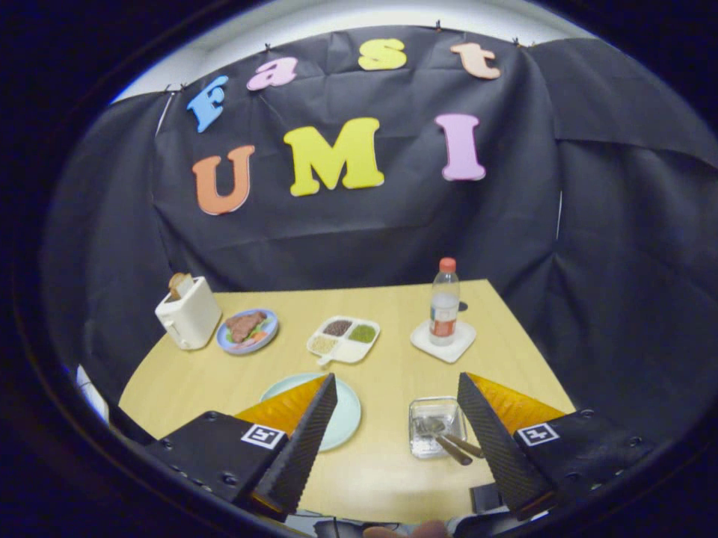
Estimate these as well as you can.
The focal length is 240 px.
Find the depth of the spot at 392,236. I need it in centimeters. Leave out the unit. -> 86.5
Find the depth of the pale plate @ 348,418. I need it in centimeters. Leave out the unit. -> 34.9
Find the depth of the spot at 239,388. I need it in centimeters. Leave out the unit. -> 43.7
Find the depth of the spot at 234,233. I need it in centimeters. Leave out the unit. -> 89.9
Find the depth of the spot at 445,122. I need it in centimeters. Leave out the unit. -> 68.1
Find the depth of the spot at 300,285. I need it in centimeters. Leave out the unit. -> 96.4
